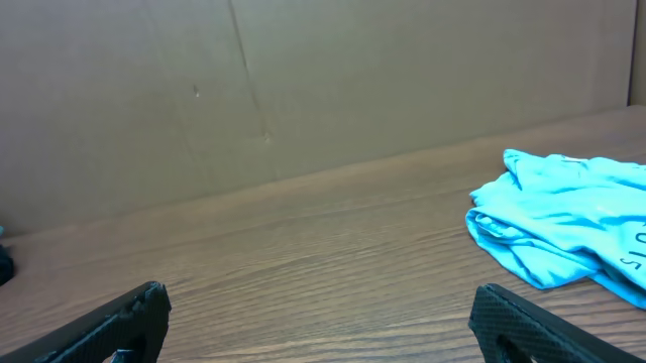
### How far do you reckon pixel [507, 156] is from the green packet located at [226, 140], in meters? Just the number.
not in this picture

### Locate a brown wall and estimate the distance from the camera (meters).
[303, 81], 0.573 m

